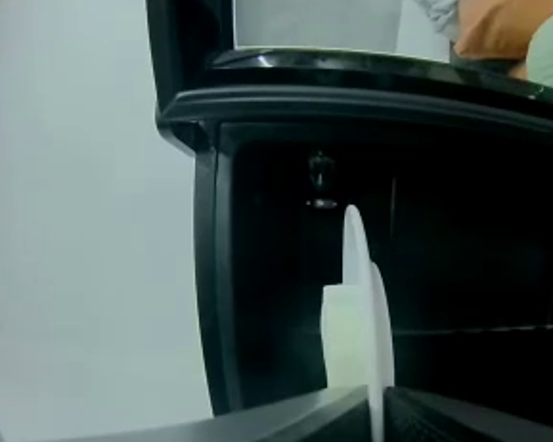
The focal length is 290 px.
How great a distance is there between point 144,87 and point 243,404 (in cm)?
81.4

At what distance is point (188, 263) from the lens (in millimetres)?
773

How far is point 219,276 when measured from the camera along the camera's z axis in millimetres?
253

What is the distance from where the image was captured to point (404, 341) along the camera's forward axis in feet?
1.604

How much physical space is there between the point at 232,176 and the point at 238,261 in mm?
70

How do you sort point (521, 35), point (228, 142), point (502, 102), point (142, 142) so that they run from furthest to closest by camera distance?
point (142, 142) > point (521, 35) > point (228, 142) > point (502, 102)

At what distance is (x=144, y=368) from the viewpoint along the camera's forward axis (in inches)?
32.85

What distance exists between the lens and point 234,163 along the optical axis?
0.247m

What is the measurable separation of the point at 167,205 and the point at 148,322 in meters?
0.326

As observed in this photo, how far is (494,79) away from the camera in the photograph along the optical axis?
5.65 inches

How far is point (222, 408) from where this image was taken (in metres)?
0.262

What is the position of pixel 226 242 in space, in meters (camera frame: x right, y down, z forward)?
(-0.041, 0.017, 0.251)

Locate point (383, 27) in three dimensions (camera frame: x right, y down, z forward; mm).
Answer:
(58, -125, 160)

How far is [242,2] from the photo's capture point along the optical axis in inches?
6.77

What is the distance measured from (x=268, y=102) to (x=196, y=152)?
99mm

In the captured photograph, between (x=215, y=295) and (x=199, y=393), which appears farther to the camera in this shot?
(x=199, y=393)

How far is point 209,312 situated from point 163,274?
59.0 cm

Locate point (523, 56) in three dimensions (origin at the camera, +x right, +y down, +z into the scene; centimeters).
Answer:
(44.8, -35.3, 39.6)

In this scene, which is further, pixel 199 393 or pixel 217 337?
pixel 199 393

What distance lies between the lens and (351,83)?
164 millimetres

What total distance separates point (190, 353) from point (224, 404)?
23.26 inches

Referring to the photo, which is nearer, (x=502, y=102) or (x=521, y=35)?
(x=502, y=102)

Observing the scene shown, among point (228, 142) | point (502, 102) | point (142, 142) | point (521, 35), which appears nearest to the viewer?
point (502, 102)
